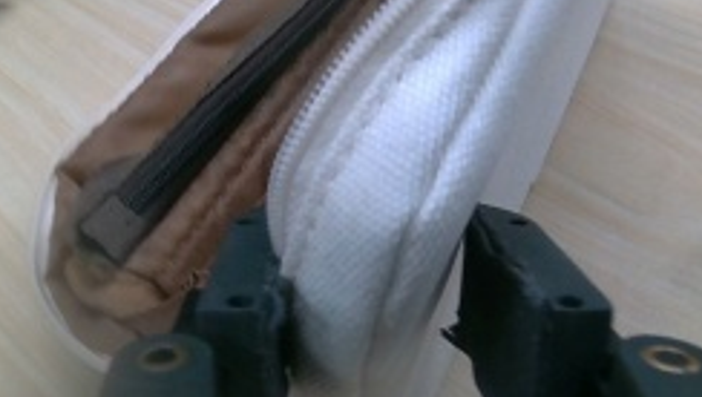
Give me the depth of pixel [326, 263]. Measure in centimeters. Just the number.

8.5

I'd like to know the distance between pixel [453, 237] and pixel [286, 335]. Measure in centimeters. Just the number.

2.8

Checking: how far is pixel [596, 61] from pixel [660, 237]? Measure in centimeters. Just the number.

7.3

